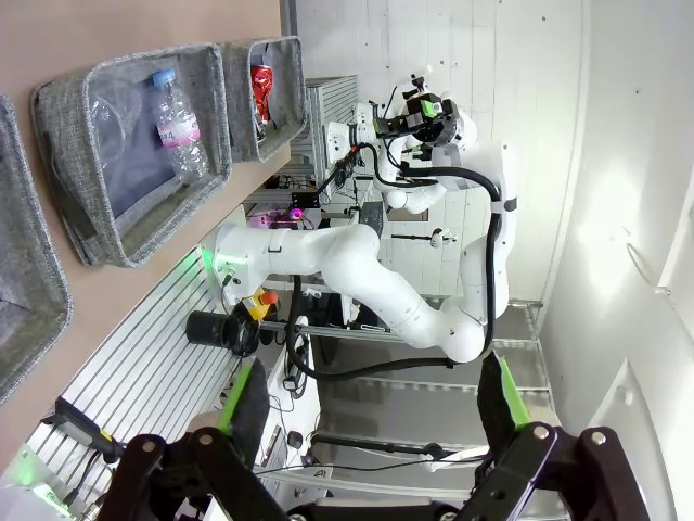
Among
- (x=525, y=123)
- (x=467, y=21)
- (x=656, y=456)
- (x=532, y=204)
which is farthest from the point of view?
(x=532, y=204)

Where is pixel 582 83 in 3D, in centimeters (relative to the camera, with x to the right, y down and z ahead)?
(196.2, -157.3, 268.2)

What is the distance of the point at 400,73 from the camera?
315.8cm

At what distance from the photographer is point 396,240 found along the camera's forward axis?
12.555ft

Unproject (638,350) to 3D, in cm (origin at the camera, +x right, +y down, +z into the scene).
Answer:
(166.4, 47.5, 183.0)

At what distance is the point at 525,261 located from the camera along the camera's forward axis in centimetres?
370.6

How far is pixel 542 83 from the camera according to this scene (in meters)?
2.811

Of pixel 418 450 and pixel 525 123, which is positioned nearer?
pixel 418 450

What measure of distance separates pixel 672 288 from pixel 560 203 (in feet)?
6.237

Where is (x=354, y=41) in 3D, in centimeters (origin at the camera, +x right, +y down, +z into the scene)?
(1.8, -201.1, 310.7)

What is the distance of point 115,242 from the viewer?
1.134 ft

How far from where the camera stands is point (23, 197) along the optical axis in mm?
237

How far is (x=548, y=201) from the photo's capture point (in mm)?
3319

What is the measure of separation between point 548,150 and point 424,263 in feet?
5.333

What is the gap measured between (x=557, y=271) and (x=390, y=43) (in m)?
2.633

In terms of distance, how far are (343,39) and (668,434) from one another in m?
3.739

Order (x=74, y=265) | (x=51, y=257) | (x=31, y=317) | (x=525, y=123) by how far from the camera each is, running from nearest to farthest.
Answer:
(x=51, y=257), (x=31, y=317), (x=74, y=265), (x=525, y=123)

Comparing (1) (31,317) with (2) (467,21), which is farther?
(2) (467,21)

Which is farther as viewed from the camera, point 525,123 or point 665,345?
point 525,123

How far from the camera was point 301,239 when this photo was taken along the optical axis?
923mm

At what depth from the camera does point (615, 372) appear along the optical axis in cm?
207.2

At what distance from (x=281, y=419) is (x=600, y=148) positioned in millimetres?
2891

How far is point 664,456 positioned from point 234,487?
217.5cm
